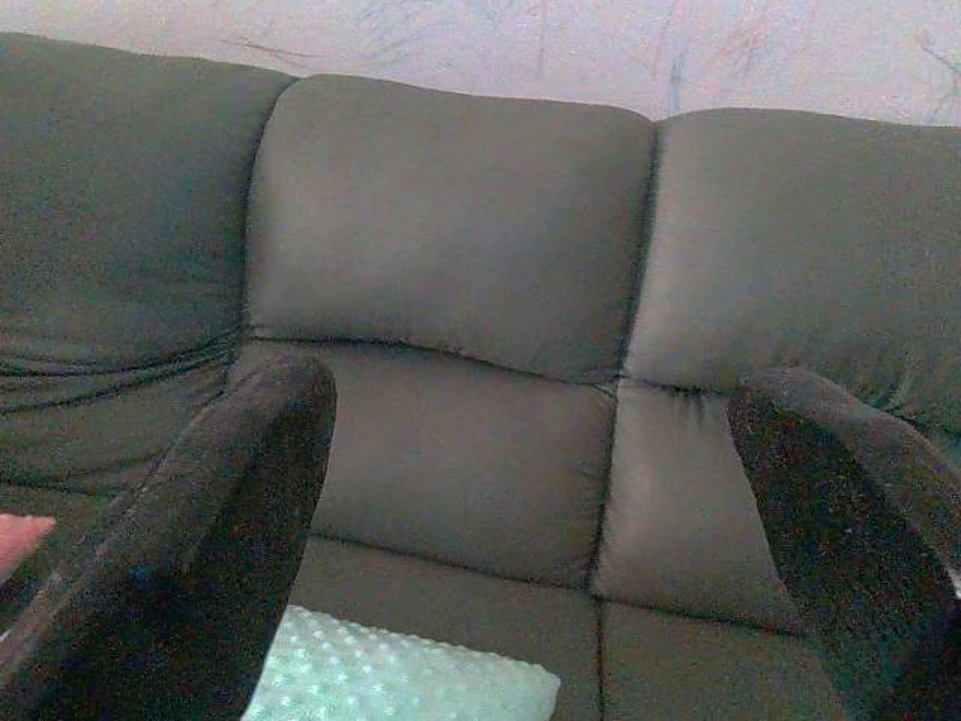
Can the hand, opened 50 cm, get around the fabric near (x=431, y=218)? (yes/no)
Yes.
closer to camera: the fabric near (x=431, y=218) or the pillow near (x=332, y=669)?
The pillow.
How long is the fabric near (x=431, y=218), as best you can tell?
50 cm.
